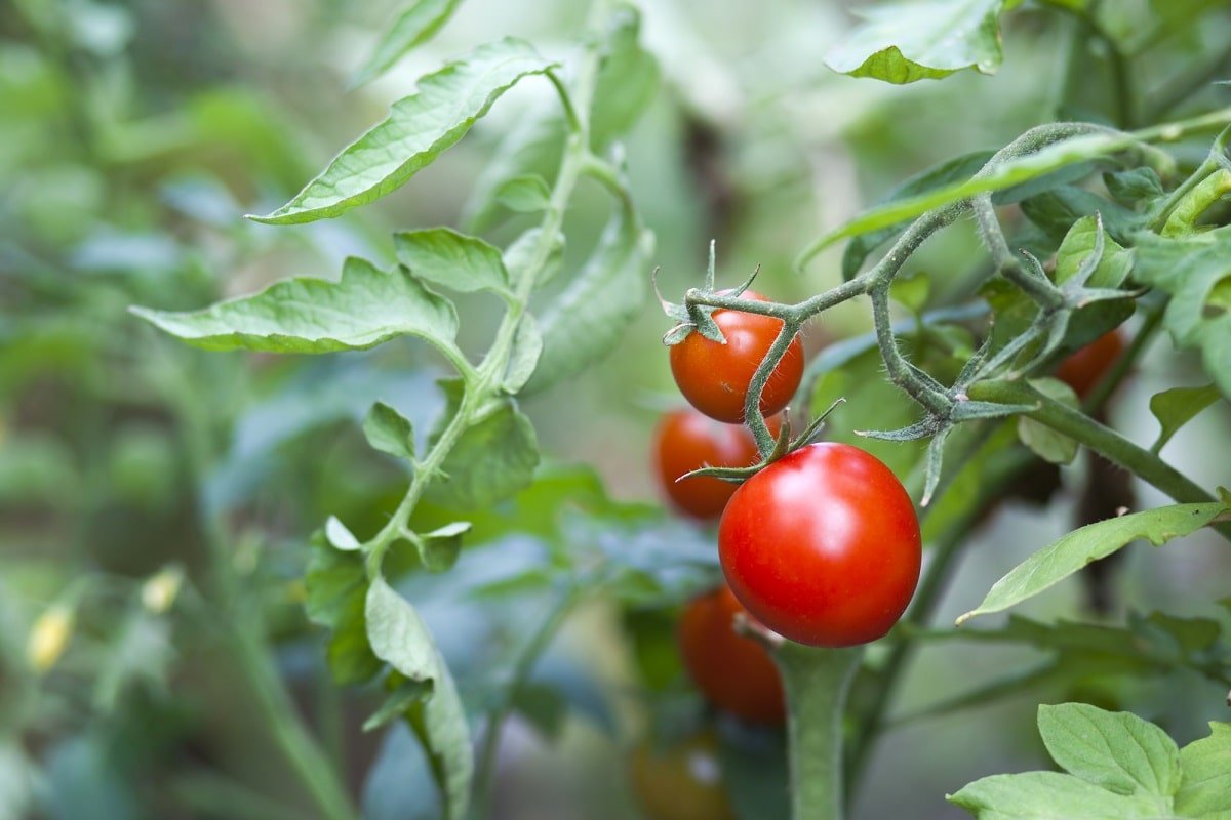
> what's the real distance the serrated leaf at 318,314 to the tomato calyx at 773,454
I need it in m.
0.080 m or so.
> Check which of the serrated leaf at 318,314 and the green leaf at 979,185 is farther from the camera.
the serrated leaf
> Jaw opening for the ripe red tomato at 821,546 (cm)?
roughly 3.2 cm
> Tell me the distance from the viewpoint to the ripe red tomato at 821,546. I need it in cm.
I'd say 25.7 cm.
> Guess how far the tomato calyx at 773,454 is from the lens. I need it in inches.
10.5 in or so.
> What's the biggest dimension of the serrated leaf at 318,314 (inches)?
Roughly 2.1 in.
